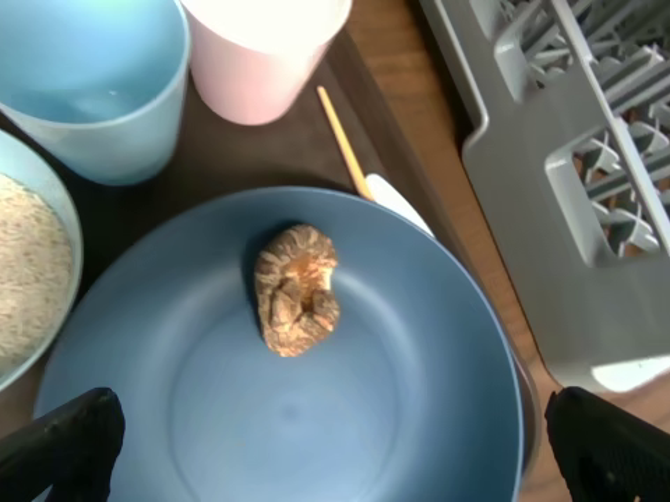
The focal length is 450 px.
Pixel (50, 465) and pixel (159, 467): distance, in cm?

14.5 cm

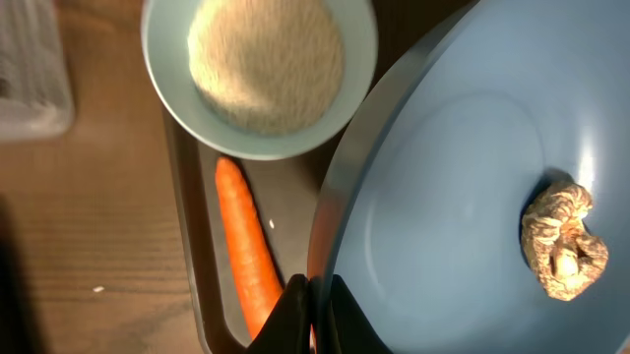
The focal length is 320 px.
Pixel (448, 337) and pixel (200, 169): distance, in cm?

17.6 cm

